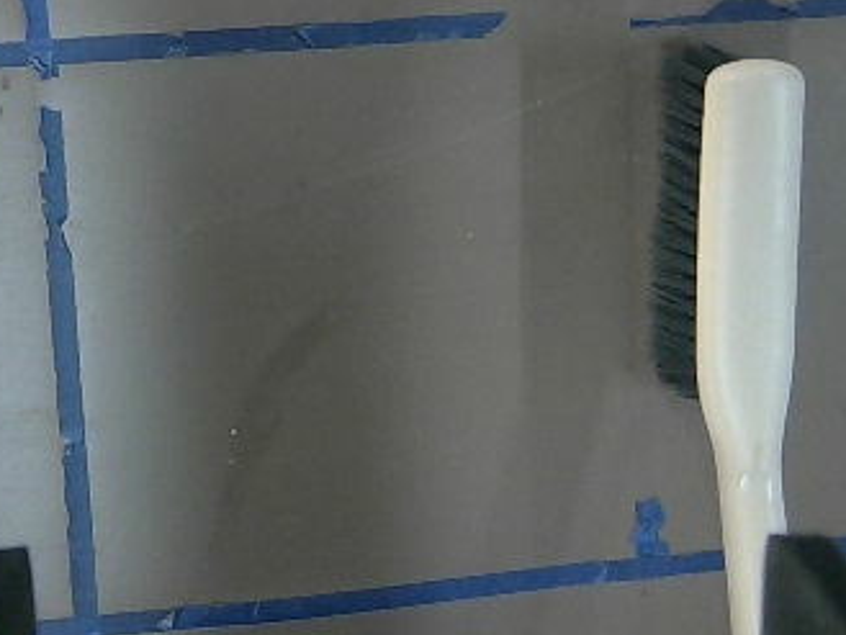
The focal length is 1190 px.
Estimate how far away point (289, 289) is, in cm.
48.7
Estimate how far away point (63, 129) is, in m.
0.470
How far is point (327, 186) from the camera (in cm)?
48.4
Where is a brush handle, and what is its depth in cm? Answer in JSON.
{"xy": [757, 96], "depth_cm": 44.6}
